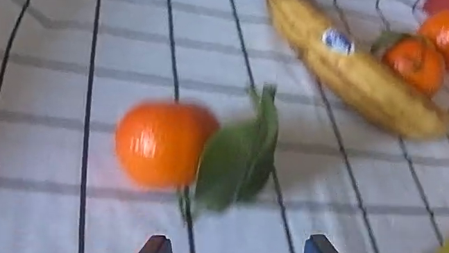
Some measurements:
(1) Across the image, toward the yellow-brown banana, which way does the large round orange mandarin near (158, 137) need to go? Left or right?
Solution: right
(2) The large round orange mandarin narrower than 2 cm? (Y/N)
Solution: N
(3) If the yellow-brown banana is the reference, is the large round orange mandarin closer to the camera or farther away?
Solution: closer
